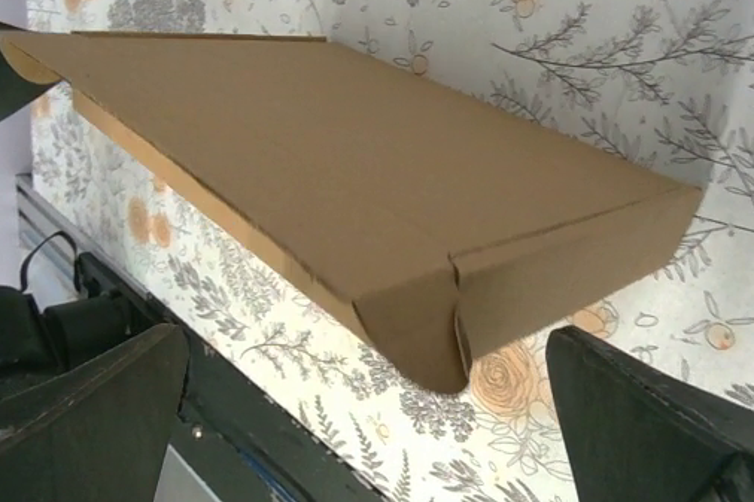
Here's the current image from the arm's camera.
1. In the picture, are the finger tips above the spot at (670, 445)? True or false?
True.
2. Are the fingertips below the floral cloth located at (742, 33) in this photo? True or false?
True.
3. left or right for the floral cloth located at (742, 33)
Right.
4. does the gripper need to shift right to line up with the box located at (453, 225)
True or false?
True.
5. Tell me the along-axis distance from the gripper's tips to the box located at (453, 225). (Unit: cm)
1.9 cm.
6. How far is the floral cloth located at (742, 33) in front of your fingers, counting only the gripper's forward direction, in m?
0.103 m.
